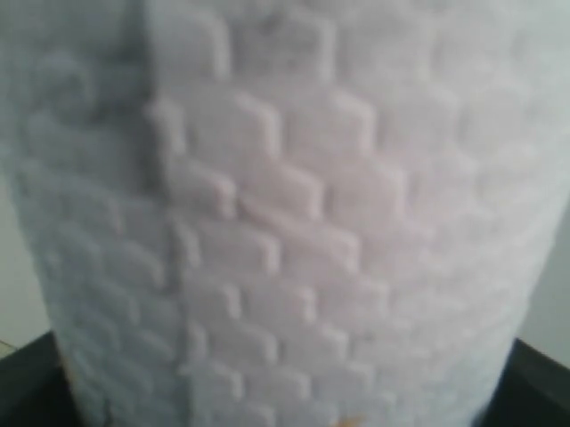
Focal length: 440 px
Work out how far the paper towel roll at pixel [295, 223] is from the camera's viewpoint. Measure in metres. About 0.045 m
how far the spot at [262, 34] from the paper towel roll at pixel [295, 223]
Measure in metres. About 0.019 m
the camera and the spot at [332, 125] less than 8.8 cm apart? Yes
